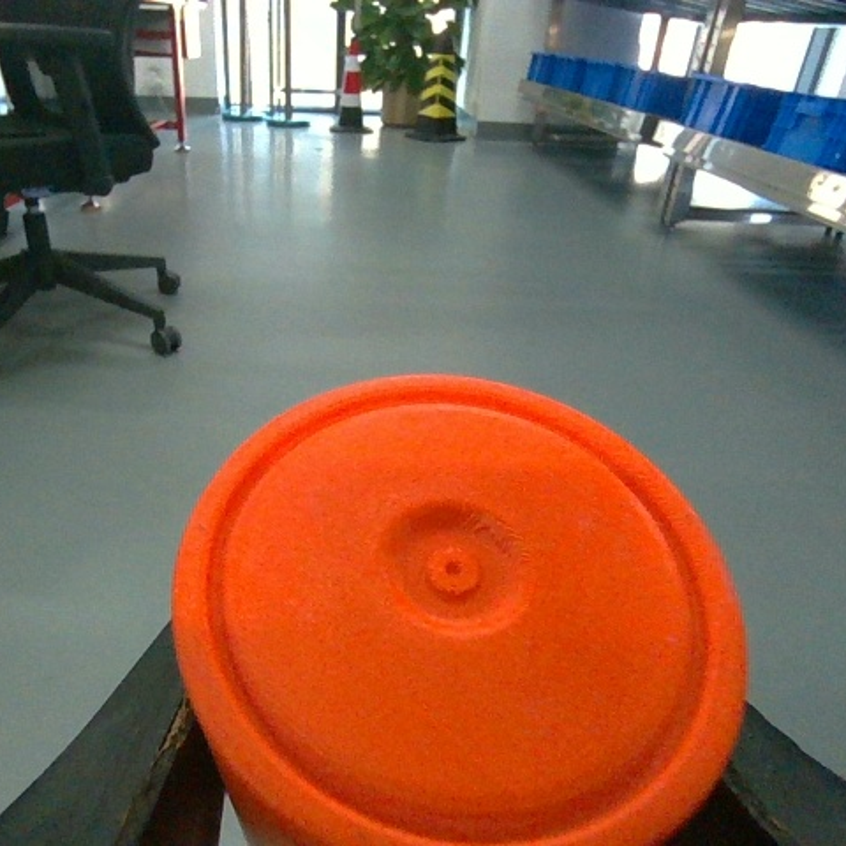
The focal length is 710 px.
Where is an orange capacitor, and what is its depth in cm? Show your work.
Location: (459, 608)
Edge pixels: (173, 610), (739, 610)
Apparent size = 739 - 173 = 566 px
Real size: about 5.2 cm
Depth = focal length * real size / apparent size = 710 * 5.2 / 566 = 6.5 cm
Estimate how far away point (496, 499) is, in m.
0.066
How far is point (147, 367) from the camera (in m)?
1.480
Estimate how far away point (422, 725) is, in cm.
6.1
